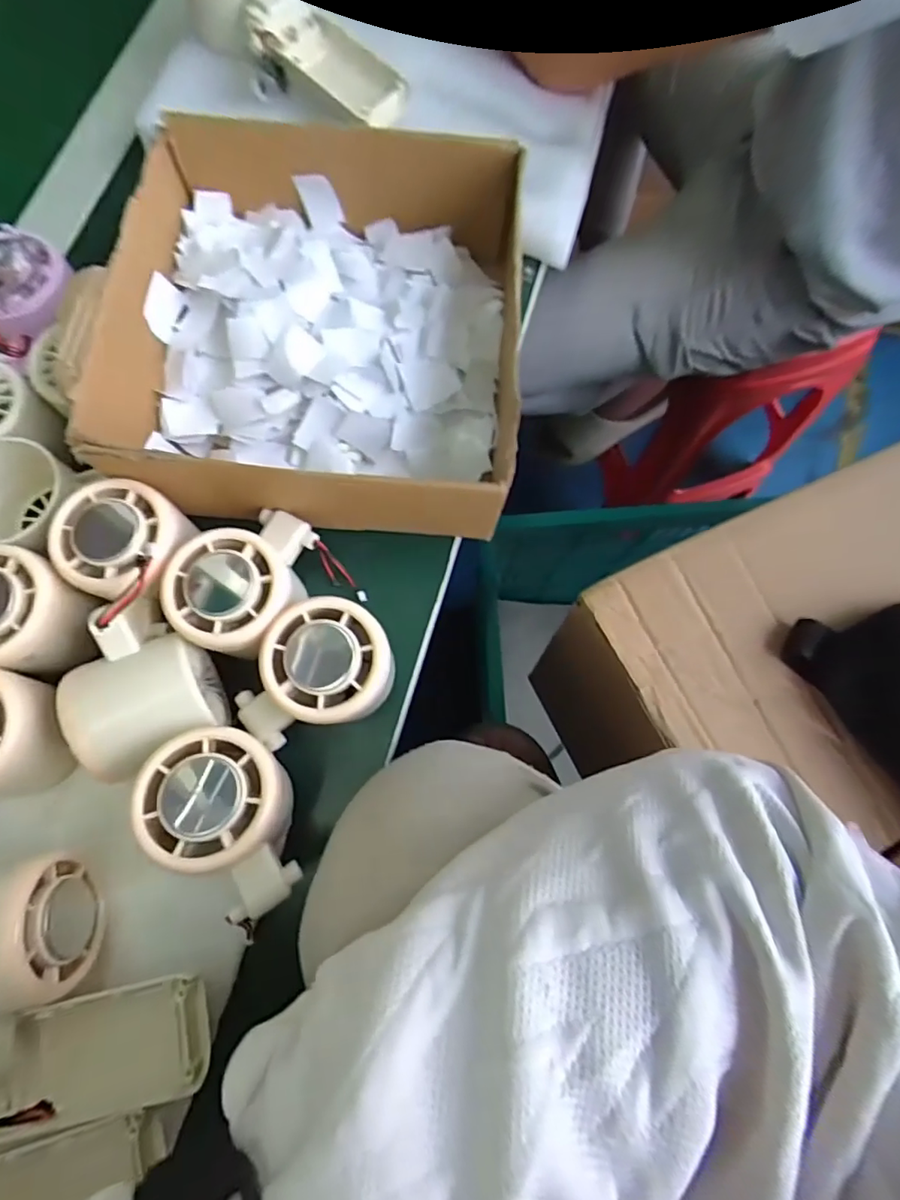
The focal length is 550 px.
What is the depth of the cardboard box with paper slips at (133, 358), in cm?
29.8
